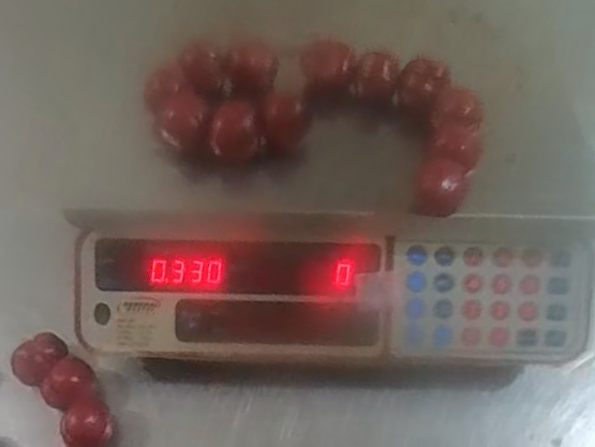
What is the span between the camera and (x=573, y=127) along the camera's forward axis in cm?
43.9

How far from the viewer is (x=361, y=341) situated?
16.29 inches

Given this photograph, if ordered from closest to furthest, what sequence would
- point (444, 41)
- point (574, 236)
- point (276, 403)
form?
point (574, 236), point (276, 403), point (444, 41)

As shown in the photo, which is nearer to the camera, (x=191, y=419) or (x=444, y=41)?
(x=191, y=419)

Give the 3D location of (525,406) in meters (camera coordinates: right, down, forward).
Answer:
(0.163, 0.131, 0.443)

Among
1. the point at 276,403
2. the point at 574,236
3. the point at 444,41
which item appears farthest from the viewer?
the point at 444,41

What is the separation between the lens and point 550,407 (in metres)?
0.443

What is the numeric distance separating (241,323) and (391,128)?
0.183 meters

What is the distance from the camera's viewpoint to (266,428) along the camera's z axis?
431 millimetres

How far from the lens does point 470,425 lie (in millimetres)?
434

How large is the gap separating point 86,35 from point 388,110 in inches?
22.88

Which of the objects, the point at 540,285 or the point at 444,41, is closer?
the point at 540,285

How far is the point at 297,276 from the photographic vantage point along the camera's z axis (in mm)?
421

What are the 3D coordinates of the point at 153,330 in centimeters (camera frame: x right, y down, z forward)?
(-9.9, 7.4, 42.4)

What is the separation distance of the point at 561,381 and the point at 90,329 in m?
0.337

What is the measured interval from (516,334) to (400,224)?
0.108 m

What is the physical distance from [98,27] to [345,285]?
0.650 metres

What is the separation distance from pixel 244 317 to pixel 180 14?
61.2 cm

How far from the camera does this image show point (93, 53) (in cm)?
88.3

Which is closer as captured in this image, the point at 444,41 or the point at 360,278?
the point at 360,278

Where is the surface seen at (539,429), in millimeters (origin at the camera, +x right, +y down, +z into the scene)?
(170, 144, 435)

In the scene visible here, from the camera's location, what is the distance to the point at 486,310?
415 mm

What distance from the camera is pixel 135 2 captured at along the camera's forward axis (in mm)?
893
